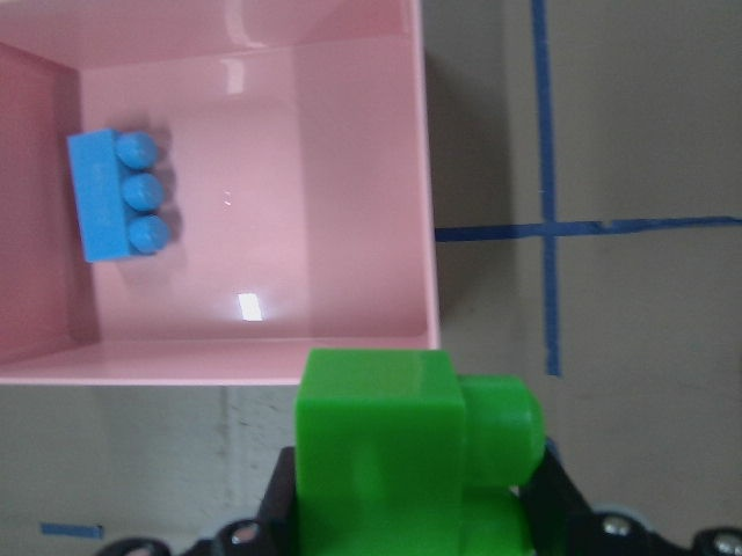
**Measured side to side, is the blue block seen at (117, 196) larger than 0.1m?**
no

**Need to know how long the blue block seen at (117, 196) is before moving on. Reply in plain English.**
It's 0.090m long.

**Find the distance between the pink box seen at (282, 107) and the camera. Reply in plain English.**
Its depth is about 0.391m.

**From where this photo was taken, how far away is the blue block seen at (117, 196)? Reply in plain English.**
Roughly 0.378m.

